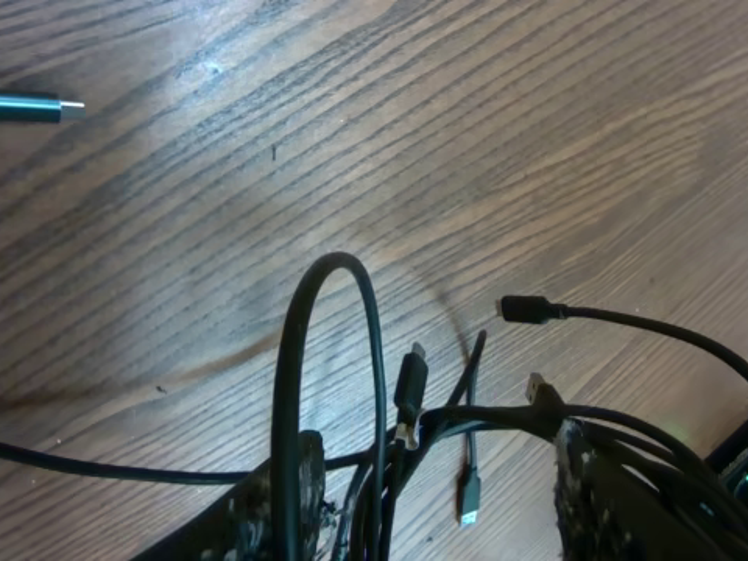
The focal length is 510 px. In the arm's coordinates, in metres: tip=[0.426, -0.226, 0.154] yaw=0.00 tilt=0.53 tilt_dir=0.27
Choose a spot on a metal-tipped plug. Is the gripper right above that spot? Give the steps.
Metal-tipped plug: pixel (17, 106)
Going straight down, the gripper lands at: (269, 256)
Offset right in the image ≈ -0.077 m
Offset up in the image ≈ 0.062 m
Image right, in the arm's axes = (cos(yaw), sin(yaw)) = (cos(0.00), sin(0.00)) = (1.000, 0.000)
Image up, in the arm's axes = (-sin(yaw), cos(yaw)) = (0.000, 1.000)
Move = offset right × image right + offset up × image up = -0.077 × (1.000, 0.000) + 0.062 × (0.000, 1.000) = (-0.077, 0.062) m
Target = tip + move = (0.426, -0.226) + (-0.077, 0.062) = (0.349, -0.164) m
Distance to move = √((-0.077)² + 0.062²) = 0.099 m
Lined up (within 0.02 m)? 0.099 ≥ 0.02, so no
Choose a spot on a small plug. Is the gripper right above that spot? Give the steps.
Small plug: pixel (471, 502)
Going straight down, the gripper lands at: (269, 256)
Offset right in the image ≈ 0.113 m
Offset up in the image ≈ -0.186 m
Image right, in the arm's axes = (cos(yaw), sin(yaw)) = (cos(0.00), sin(0.00)) = (1.000, 0.000)
Image up, in the arm's axes = (-sin(yaw), cos(yaw)) = (0.000, 1.000)
Move = offset right × image right + offset up × image up = 0.113 × (1.000, 0.000) + (-0.186) × (0.000, 1.000) = (0.113, -0.186) m
Target = tip + move = (0.426, -0.226) + (0.113, -0.186) = (0.539, -0.412) m
Distance to move = √(0.113² + (-0.186)²) = 0.218 m
Lined up (within 0.02 m)? 0.218 ≥ 0.02, so no
